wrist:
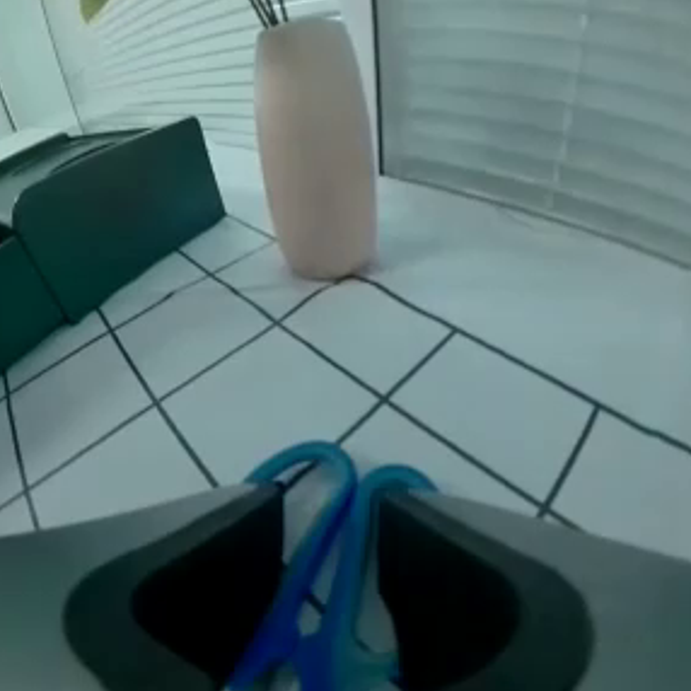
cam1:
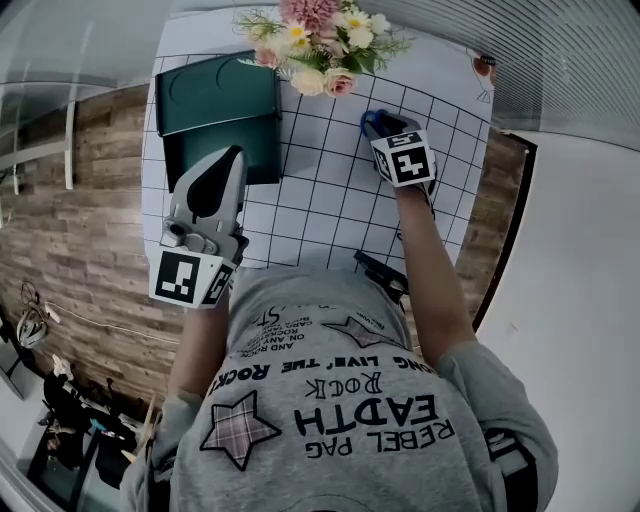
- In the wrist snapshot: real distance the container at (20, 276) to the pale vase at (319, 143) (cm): 17
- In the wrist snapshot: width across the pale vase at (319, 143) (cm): 6
